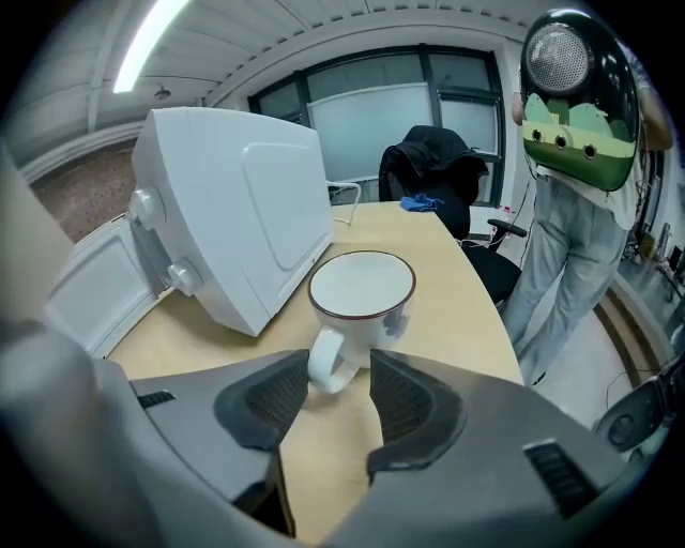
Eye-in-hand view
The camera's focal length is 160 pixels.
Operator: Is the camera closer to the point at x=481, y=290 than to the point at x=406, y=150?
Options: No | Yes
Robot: Yes
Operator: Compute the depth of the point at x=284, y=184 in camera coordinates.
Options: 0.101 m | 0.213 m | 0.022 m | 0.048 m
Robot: 0.213 m
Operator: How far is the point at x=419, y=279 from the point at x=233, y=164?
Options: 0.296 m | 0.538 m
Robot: 0.296 m
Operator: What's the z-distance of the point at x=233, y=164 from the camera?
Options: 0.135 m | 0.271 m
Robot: 0.135 m
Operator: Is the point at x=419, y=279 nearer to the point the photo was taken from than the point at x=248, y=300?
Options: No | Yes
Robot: No
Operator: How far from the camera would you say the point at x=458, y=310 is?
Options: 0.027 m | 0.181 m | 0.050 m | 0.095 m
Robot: 0.181 m
